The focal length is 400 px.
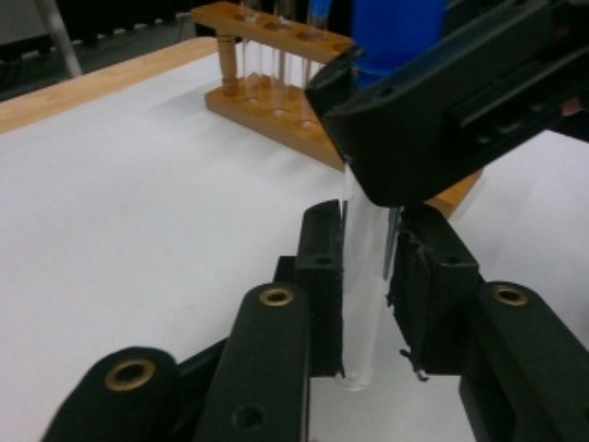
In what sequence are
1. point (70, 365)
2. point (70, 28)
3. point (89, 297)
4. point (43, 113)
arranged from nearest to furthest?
point (70, 365), point (89, 297), point (43, 113), point (70, 28)

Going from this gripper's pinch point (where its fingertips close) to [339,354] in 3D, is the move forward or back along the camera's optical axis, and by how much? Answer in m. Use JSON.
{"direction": "back", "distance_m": 0.029}

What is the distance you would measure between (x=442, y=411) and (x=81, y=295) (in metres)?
0.19

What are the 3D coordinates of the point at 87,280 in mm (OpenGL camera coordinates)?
(-114, -33, -232)

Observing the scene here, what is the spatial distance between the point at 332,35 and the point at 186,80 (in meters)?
0.20

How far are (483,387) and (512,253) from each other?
0.21m

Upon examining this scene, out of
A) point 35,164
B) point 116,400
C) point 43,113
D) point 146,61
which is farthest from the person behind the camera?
point 146,61

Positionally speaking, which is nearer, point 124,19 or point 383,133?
point 383,133

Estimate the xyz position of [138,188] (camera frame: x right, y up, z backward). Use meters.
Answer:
(-0.109, 0.023, -0.292)

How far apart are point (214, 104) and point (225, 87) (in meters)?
0.02

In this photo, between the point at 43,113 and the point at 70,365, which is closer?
the point at 70,365

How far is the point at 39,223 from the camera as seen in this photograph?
26.5 cm

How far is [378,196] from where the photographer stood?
0.08m

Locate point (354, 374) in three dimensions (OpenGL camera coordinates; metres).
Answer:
(0.016, -0.040, -0.102)

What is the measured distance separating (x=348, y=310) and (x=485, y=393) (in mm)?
34

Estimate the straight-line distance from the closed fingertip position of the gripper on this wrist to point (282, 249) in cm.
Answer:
14.1

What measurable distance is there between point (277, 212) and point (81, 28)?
2187mm

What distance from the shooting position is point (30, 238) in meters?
0.26

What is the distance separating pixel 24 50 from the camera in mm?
1857

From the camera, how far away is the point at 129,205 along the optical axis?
279 millimetres

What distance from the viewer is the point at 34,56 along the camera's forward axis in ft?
6.30

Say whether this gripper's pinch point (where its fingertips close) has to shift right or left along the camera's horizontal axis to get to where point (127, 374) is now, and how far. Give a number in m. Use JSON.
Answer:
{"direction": "left", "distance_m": 0.046}

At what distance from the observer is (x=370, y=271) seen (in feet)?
0.28

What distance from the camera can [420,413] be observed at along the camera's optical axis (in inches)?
6.92

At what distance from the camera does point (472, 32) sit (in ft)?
0.22

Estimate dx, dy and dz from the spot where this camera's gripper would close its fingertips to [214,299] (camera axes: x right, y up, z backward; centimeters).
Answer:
(-6.4, -3.6, -11.1)
